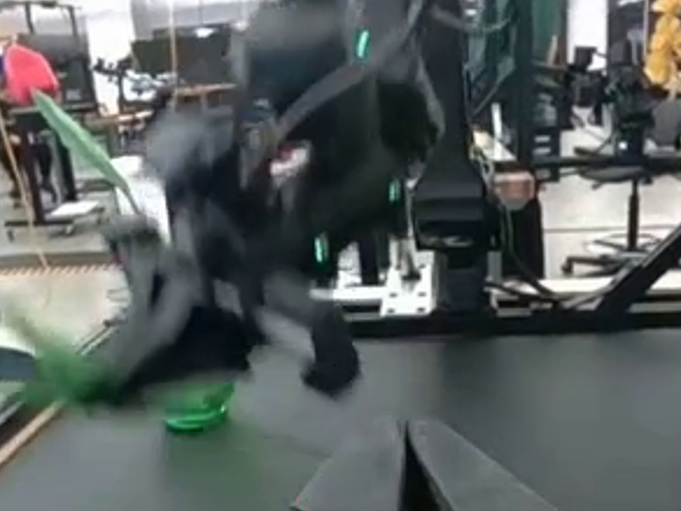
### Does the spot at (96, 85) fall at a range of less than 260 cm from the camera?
no

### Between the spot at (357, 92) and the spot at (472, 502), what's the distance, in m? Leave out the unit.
0.317

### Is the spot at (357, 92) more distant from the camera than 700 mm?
no

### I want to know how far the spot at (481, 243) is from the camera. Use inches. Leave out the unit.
29.7

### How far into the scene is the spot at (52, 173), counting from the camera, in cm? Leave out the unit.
592.3

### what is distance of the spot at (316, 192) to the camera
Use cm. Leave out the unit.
37.3

